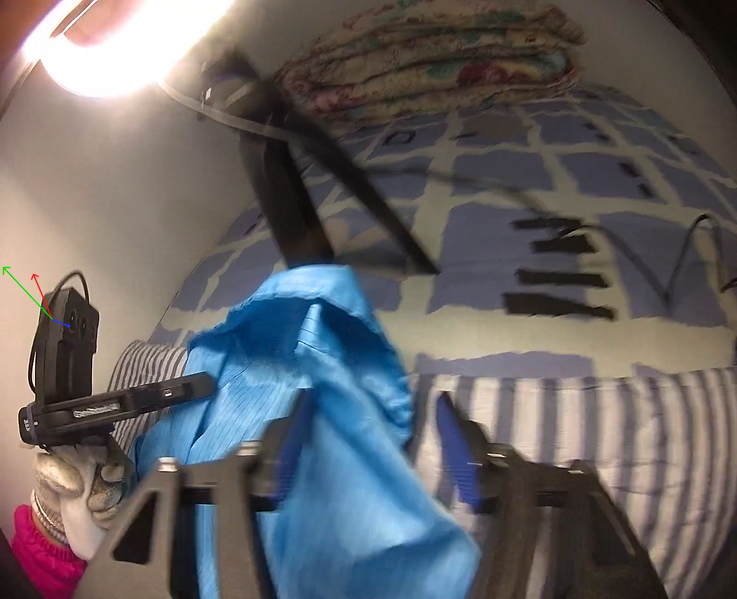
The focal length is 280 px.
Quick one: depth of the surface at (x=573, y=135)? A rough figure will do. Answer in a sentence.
Its depth is about 28 centimetres.
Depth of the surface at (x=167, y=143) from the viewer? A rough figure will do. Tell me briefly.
Estimated at 37 centimetres.
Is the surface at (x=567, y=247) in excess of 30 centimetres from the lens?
no
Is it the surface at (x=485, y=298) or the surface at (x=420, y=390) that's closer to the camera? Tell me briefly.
Closer: the surface at (x=420, y=390)
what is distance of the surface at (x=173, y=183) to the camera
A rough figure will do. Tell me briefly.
Maybe 41 centimetres.
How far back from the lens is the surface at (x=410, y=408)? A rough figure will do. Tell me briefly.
14 centimetres.
